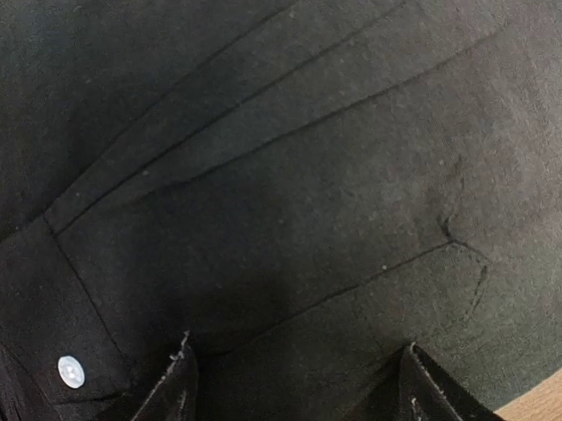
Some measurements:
To line up with the gripper, the white button located at (72, 373) must be moved to the right in this image.
If the robot picked up the black cloth located at (313, 156), it would carry it to the white button located at (72, 373) by moving it to the left in the frame.
best vertical move in the frame to get away from the black cloth located at (313, 156): down
